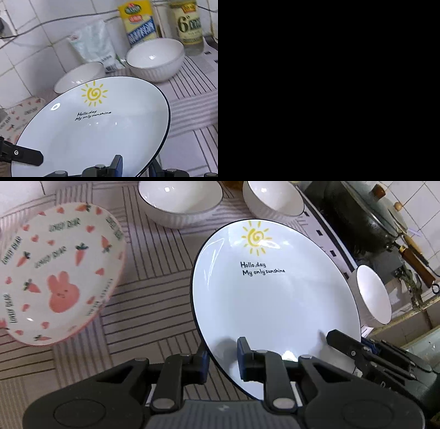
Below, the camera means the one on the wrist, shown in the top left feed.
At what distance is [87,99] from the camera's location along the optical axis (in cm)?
25.3

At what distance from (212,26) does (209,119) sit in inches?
14.22

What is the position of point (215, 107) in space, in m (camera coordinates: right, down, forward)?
(0.167, 0.025, 0.250)

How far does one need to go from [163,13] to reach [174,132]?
0.345 meters

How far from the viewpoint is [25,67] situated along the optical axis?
1.754 feet

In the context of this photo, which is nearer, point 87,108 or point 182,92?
point 87,108

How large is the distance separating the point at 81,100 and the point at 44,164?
10.2 cm

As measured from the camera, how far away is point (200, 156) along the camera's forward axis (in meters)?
0.192

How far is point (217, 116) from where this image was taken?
0.233m

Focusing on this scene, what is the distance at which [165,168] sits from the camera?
198 mm

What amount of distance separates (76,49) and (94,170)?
411mm

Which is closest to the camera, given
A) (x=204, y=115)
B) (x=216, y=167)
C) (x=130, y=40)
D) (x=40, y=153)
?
(x=216, y=167)

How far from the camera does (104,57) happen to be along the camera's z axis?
1.500ft

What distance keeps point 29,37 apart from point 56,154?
40.4cm

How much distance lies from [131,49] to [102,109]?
0.201 metres

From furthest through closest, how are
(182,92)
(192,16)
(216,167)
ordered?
1. (192,16)
2. (182,92)
3. (216,167)

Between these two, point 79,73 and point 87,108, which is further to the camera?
point 79,73

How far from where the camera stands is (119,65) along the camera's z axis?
476 millimetres

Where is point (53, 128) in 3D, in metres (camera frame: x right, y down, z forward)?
(-0.077, 0.052, 0.235)

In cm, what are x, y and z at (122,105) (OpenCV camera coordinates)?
(1.7, 2.1, 22.3)

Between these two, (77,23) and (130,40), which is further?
(77,23)

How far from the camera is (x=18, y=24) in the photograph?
0.462 metres

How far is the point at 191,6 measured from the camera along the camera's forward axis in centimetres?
35.1
